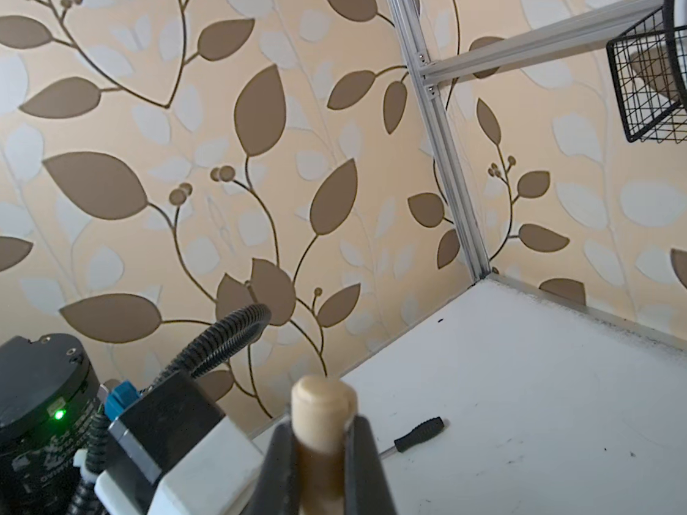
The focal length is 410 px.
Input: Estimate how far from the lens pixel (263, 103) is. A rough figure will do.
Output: around 703mm
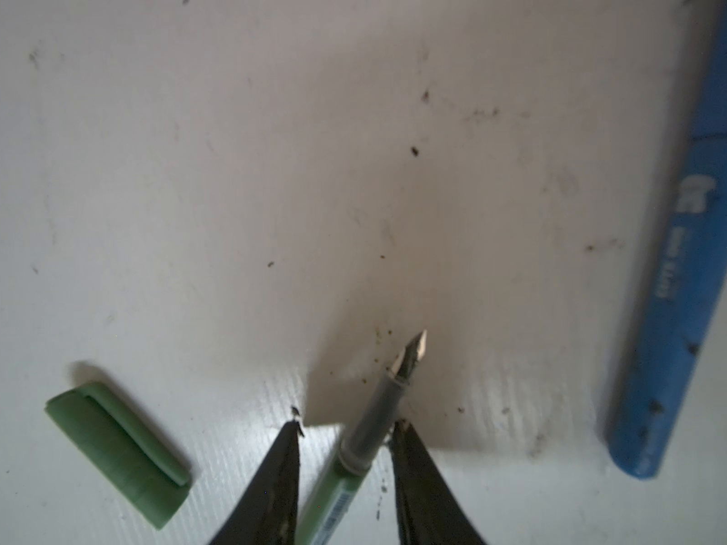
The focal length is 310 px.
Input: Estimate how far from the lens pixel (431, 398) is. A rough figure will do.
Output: around 98mm
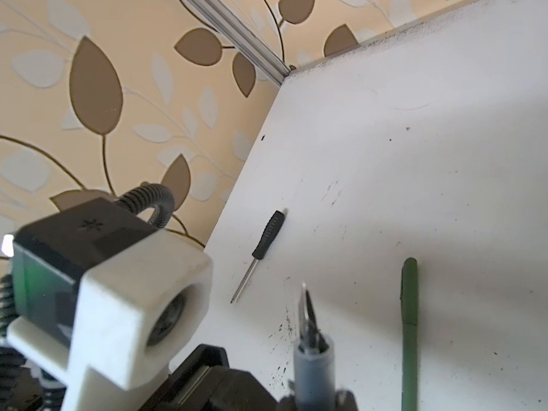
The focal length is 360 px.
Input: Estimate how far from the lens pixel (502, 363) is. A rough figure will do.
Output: around 237mm
